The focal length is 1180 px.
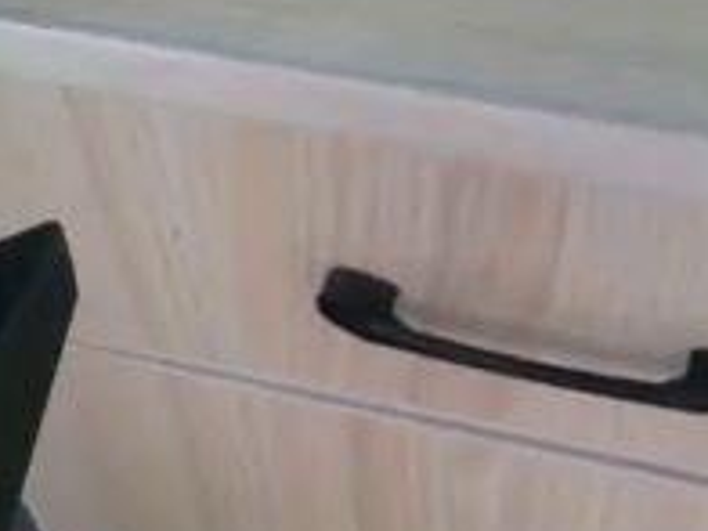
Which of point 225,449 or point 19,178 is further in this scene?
point 225,449

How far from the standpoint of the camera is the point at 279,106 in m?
0.282

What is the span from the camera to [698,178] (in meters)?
0.263

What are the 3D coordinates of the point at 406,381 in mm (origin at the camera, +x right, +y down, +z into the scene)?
(16, 35, 360)

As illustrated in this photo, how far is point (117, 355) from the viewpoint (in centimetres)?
39.4

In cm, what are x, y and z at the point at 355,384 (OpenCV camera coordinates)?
(0.1, 3.7, 37.0)

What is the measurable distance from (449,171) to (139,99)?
0.249 feet

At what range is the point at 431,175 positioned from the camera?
278mm

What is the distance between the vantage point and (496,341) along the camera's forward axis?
32.7cm

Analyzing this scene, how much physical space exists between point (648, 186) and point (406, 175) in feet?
0.186

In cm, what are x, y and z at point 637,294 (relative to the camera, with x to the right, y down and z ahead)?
(7.1, 0.7, 29.4)

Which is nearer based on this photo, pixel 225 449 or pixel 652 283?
pixel 652 283

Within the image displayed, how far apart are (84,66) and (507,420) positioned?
16.3 cm

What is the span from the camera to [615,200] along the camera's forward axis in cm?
26.8

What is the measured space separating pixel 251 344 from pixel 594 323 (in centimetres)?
10.9

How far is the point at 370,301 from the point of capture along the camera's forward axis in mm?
319

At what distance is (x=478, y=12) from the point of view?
0.969 feet

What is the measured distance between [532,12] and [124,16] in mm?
101

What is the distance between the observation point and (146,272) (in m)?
0.345

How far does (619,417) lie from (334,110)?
13.2cm
